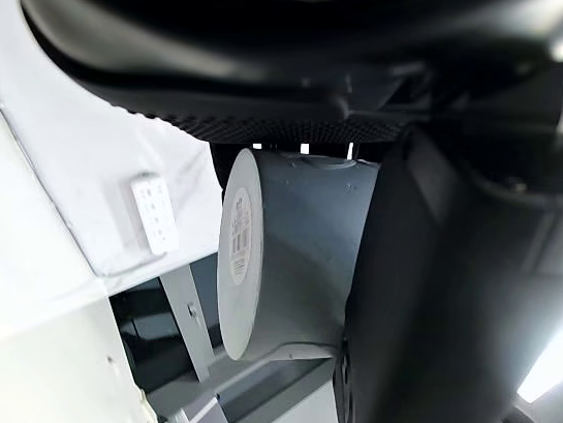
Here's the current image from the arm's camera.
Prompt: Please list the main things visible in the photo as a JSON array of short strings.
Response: ["black gripper parts", "grey cup-like container", "oval barcode label", "white power strip", "white marbled surface"]

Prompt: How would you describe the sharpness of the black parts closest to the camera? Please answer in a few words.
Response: Blurred and out of focus.

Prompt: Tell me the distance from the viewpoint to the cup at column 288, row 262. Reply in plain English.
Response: Approximately 7.8 centimeters.

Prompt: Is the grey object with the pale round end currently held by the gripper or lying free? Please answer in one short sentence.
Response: It appears to be held between the black parts of the gripper.

